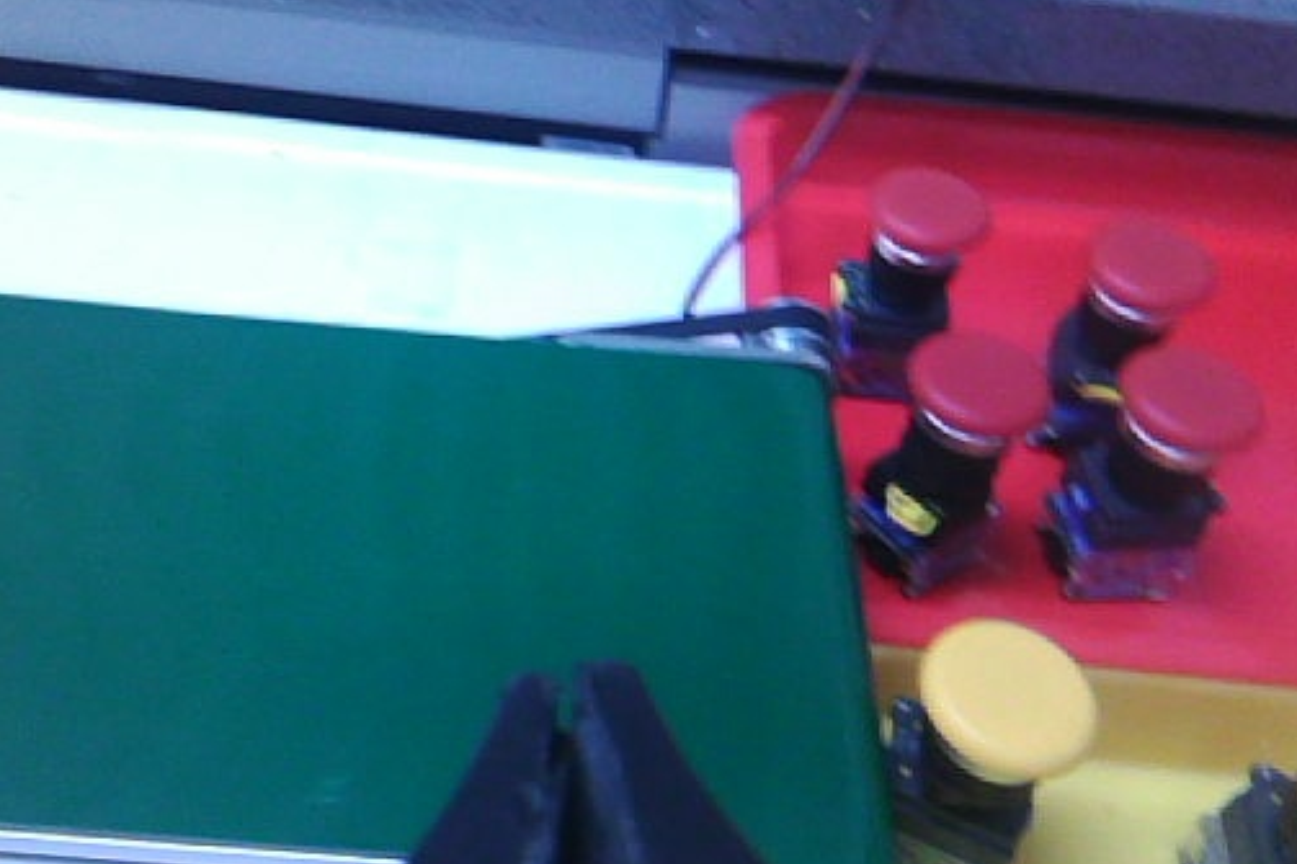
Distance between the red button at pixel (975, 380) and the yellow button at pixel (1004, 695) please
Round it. 10 centimetres
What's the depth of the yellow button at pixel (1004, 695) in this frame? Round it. 28 centimetres
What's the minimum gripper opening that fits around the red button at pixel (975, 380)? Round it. 4 centimetres
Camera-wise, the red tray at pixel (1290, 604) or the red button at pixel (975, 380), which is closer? The red button
